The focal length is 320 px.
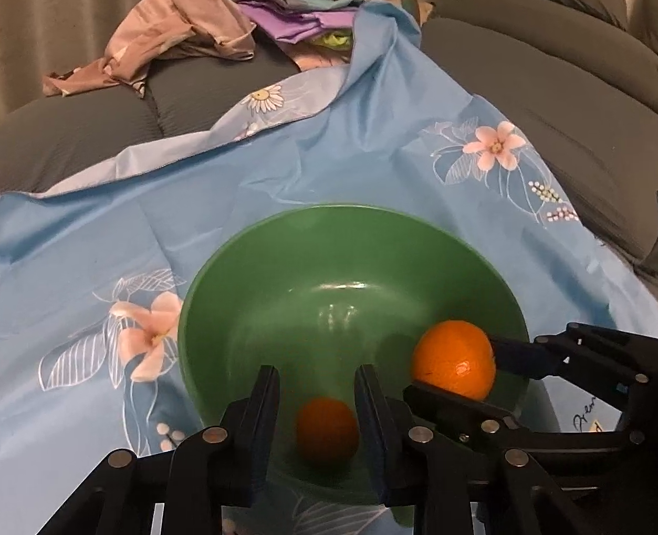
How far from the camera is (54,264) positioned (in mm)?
301

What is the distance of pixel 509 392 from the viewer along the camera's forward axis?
146 millimetres

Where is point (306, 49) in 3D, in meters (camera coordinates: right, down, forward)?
(-0.038, -0.422, 0.523)

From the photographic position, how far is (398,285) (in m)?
0.270

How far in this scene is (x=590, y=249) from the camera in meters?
0.354

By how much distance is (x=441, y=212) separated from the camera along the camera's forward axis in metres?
0.384

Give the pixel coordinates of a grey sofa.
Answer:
(582,68)

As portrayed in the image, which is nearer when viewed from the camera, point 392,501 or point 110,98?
point 392,501

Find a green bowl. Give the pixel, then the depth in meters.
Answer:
(320, 292), 0.268 meters

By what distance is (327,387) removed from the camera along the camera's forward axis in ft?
0.711

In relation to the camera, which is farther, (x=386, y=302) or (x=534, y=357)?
(x=386, y=302)

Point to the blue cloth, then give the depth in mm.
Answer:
(56, 257), 312 mm

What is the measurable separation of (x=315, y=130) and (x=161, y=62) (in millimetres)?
298

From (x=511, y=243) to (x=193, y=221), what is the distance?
1.306 ft

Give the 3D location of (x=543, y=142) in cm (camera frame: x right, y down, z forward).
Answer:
(39.9, -23.9, 47.4)

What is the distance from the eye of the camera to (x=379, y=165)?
0.508m

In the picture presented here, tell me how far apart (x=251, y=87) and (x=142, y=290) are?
1.318 ft

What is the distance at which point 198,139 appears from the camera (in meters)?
0.419

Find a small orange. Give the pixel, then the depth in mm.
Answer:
[326,429], 156 mm

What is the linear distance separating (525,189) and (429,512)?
1.671ft
